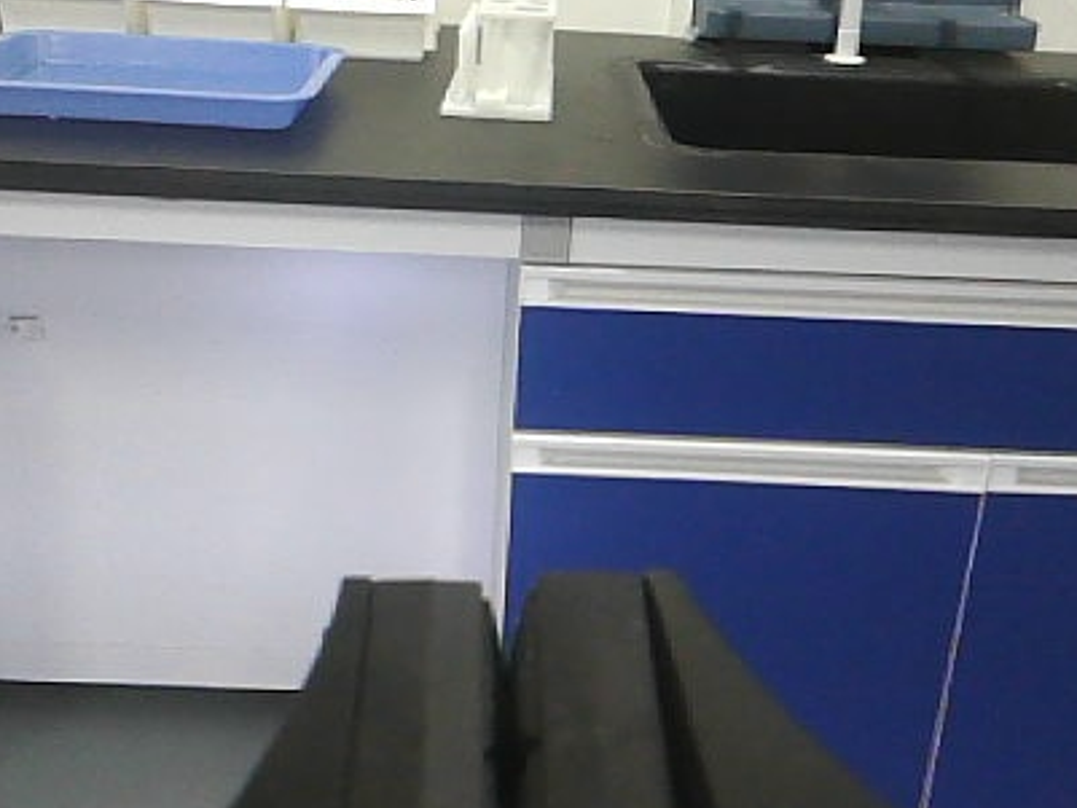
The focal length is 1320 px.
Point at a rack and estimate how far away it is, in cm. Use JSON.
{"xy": [506, 52], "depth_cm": 119.8}
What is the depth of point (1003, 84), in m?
1.485
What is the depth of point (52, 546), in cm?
154.1
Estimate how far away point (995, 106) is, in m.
1.493
